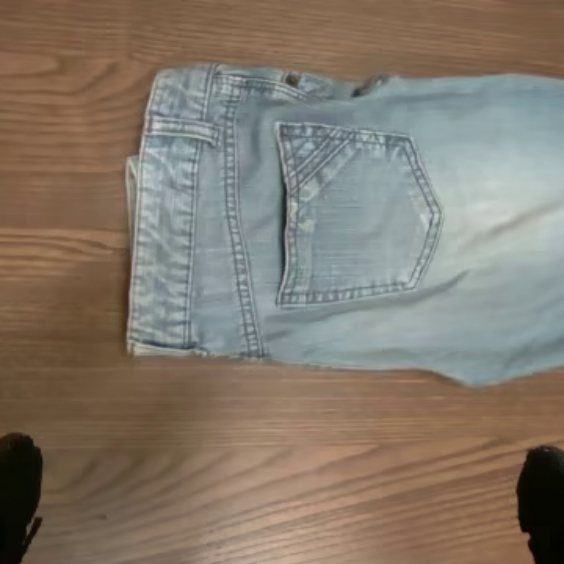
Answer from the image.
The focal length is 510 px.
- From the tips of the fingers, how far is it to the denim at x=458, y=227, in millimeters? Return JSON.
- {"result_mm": 335}
